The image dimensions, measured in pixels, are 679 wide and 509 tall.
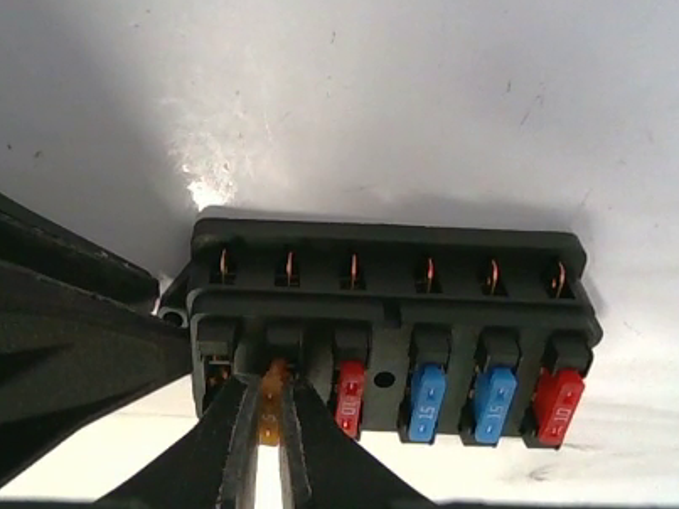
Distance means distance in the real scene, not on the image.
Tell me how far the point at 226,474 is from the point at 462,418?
0.275ft

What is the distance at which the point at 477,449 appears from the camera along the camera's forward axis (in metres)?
0.205

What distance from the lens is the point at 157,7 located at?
0.451 ft

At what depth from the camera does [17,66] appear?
14.2cm

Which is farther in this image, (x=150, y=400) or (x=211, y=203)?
(x=150, y=400)

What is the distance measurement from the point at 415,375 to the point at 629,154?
0.226ft

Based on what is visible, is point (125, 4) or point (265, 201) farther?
point (265, 201)

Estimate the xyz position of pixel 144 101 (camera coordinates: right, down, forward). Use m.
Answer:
(-0.044, -0.034, 0.147)

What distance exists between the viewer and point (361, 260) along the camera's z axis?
157mm

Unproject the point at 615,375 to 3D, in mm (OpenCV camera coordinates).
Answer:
(77, 34, 190)

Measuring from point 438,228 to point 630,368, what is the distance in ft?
0.239

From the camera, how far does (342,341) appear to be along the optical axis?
0.143 metres

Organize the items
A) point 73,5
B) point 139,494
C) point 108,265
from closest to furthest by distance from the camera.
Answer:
point 139,494
point 73,5
point 108,265

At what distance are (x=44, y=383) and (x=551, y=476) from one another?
159 millimetres

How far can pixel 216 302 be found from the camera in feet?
0.474

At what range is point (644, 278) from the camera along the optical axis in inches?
6.82

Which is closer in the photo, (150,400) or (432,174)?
(432,174)

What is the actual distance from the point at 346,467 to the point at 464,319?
2.57 inches

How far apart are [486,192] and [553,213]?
0.057 ft

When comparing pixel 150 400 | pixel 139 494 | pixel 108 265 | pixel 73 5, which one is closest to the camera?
pixel 139 494

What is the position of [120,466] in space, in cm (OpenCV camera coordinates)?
(-7.3, 7.0, 20.9)

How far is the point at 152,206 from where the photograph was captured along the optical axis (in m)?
0.160

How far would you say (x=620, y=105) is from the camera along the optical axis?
150mm
